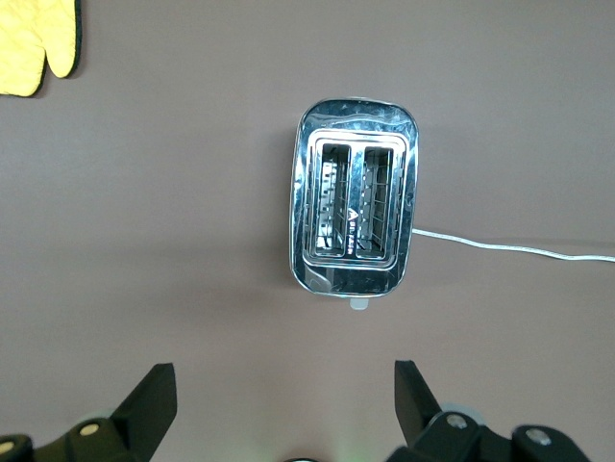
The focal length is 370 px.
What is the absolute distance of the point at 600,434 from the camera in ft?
2.298

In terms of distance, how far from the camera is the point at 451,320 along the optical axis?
0.670 m

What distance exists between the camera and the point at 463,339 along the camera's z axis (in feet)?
2.214

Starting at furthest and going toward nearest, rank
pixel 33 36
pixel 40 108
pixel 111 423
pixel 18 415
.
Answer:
1. pixel 18 415
2. pixel 40 108
3. pixel 33 36
4. pixel 111 423

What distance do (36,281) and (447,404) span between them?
0.778 metres

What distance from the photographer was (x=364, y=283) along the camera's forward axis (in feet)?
1.564

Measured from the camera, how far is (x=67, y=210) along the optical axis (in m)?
0.638

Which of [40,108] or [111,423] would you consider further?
[40,108]

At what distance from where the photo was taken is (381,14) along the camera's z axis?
603 mm

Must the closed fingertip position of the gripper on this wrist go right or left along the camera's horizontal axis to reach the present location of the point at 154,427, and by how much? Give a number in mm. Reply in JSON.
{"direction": "left", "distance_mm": 44}

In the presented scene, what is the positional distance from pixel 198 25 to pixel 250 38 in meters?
0.087

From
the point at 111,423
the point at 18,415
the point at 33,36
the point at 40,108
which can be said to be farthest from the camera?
the point at 18,415

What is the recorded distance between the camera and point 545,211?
0.645 m

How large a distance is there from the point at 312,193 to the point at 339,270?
0.103 meters

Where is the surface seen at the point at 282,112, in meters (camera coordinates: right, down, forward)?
(-0.046, -0.201, 0.622)

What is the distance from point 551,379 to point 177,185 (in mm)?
766

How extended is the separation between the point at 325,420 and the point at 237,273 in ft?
1.054

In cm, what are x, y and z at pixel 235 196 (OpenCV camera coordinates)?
(-12.7, -6.1, 63.9)

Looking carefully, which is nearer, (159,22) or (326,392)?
(159,22)

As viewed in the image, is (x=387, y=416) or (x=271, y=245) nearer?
(x=271, y=245)

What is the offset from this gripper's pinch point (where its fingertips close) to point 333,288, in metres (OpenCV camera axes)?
(0.042, 0.012, 0.314)

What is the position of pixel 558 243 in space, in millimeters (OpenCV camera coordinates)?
(441, 19, 652)

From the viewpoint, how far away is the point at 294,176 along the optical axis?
1.510 ft

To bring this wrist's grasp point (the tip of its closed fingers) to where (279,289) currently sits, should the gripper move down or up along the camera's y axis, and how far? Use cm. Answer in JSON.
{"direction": "down", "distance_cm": 4.1}

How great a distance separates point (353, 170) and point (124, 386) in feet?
1.903

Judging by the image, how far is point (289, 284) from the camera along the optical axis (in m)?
0.660

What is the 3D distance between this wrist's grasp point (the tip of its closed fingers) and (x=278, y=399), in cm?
58.3
